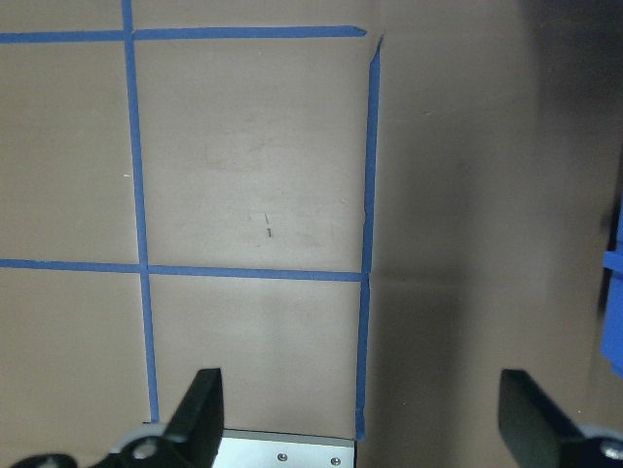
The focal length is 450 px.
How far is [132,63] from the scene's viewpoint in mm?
432

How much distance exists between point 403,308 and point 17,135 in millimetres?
432

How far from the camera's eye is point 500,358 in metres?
0.46

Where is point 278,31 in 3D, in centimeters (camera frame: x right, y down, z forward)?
(-3.4, -18.5, 41.2)

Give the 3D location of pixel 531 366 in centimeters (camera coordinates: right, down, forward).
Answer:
(21.8, 13.2, 45.3)

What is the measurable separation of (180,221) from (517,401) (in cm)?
39.1

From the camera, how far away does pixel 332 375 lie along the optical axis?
478mm

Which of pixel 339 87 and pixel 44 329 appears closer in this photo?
pixel 339 87

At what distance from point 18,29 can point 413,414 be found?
55.6 cm

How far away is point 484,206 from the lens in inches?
16.77

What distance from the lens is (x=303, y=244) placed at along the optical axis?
0.45 meters

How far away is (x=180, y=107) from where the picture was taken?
17.17 inches

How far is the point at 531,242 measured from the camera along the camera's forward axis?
42.8 cm

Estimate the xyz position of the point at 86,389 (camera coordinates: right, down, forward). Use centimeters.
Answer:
(-26.1, 17.7, 51.2)

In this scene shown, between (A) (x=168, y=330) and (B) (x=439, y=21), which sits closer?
(B) (x=439, y=21)

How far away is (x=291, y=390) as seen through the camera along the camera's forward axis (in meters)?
0.49

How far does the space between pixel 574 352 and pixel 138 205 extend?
462 millimetres

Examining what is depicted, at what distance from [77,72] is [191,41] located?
120 millimetres

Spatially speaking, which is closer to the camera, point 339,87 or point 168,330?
point 339,87

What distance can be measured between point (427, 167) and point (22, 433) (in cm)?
55.6

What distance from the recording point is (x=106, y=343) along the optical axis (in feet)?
1.63
